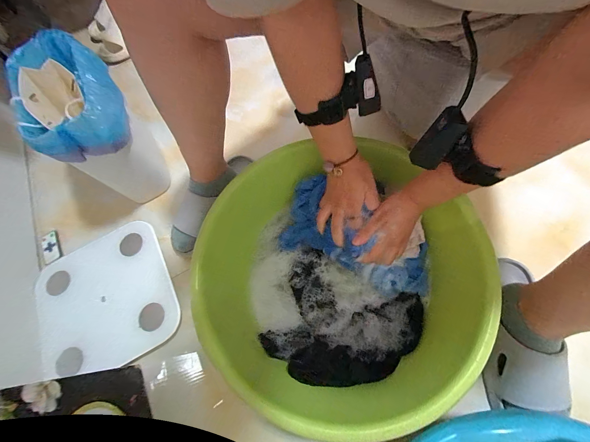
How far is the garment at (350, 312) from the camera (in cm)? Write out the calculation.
Endpoints: (271, 291), (411, 352)
Real size ≈ 28.3 cm
Apparent size = √((411 − 271)² + (352 − 291)²) = 153 px
Focal length ≈ 260 px
Distance = focal length × real size / apparent size = 260 × 28.3 / 153 = 48.1 cm
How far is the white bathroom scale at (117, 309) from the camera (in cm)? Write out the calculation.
Endpoints: (38, 326), (171, 279)
Real size ≈ 30.8 cm
Apparent size = √((171 − 38)² + (326 − 279)²) = 141 px
Distance = focal length × real size / apparent size = 260 × 30.8 / 141 = 56.8 cm
